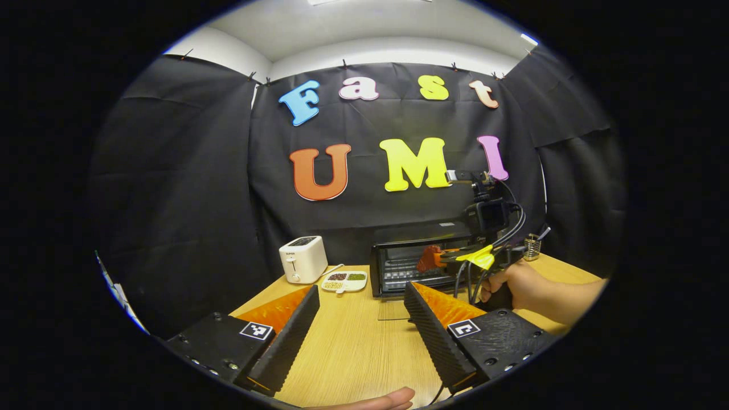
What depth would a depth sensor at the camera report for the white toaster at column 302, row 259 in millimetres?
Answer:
562 mm
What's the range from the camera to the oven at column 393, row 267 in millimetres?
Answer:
583 mm
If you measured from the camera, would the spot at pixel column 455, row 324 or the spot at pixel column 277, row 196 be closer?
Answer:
the spot at pixel column 455, row 324
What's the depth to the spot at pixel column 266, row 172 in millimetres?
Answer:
782 mm
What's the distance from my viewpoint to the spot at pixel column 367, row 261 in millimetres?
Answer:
804 mm
